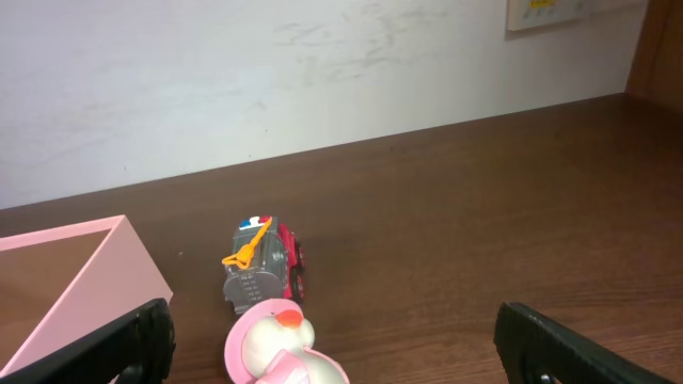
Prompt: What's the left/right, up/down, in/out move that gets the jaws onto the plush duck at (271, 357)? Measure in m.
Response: left by 0.046 m, down by 0.128 m, forward by 0.092 m

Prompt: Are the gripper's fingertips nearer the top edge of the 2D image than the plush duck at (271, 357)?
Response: yes

